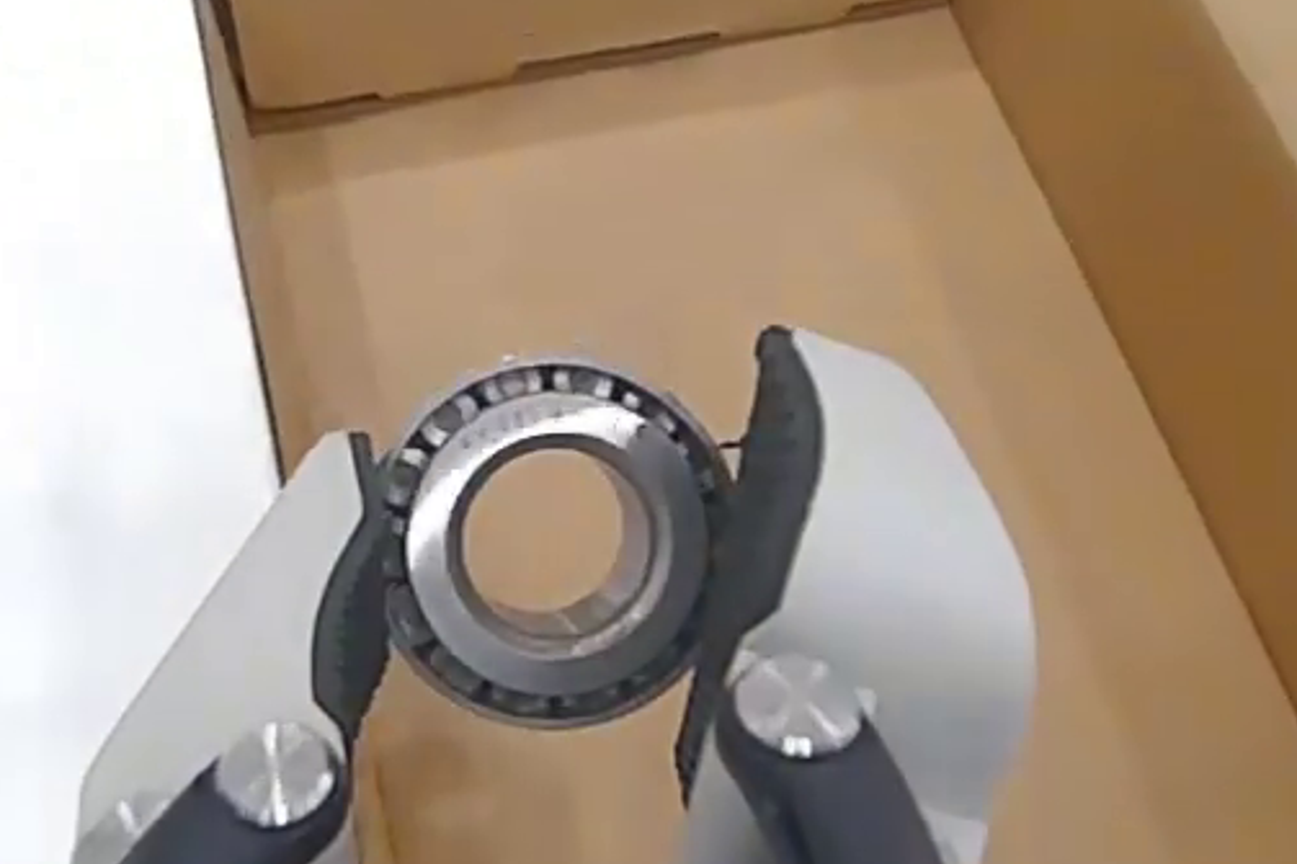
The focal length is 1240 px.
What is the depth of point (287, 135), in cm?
31.9
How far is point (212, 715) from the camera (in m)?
0.094
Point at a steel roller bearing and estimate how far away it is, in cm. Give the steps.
Location: (573, 664)
Edge pixels: (505, 717), (580, 358)
Size in pixels = √((580 − 505)² + (717 − 358)²) = 367 px
True size ≈ 3.7 cm
Distance from the camera = focal length × true size ÷ size in pixels = 1240 × 3.7 ÷ 367 = 12.5 cm
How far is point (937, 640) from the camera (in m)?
0.092
